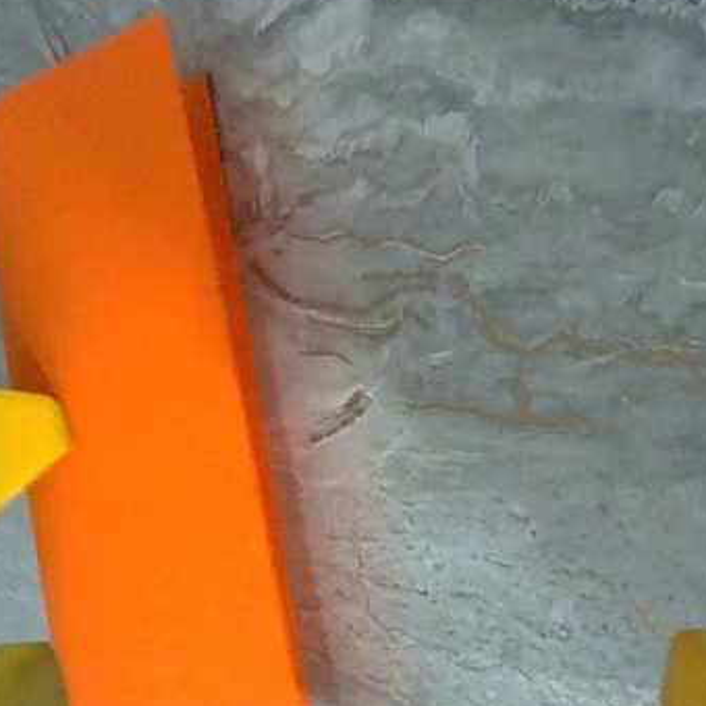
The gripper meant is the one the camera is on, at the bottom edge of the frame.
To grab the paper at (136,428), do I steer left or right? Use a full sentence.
Aligning the TCP with the paper requires a shift to the left.
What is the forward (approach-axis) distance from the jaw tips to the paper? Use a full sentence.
Depth-wise, along the approach, the paper lies in front of the fingers by 11.4 centimetres.
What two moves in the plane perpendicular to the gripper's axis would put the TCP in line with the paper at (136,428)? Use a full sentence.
Aligning the claw with the paper at (136,428) in the gripper's frame takes 5.7 centimetres to the left and 3.2 centimetres down.
